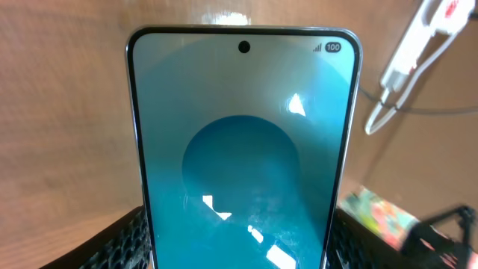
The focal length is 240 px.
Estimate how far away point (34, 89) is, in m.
0.10
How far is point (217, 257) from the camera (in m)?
0.09
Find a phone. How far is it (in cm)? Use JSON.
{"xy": [243, 90], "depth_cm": 7.2}
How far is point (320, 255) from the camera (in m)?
0.09
